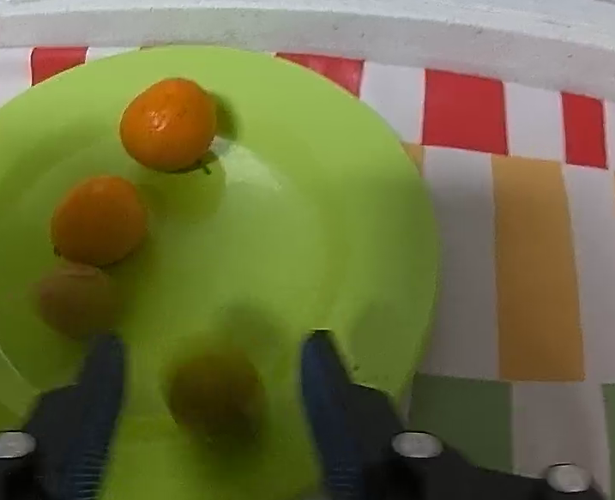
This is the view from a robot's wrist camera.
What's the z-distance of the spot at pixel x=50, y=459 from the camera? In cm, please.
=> Along the camera's viewing axis, the spot at pixel x=50, y=459 is 7.1 centimeters out.
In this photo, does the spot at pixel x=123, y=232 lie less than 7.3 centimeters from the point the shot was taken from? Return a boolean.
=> false
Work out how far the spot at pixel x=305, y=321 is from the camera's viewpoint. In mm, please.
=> Looking through the camera, the spot at pixel x=305, y=321 is about 182 millimeters away.
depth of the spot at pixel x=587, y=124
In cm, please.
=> The spot at pixel x=587, y=124 appears at a camera distance of 24.1 centimeters.
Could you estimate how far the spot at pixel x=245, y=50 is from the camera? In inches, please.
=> Measured from the camera, the spot at pixel x=245, y=50 is 9.8 inches away.
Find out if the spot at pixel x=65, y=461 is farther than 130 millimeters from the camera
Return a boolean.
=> false
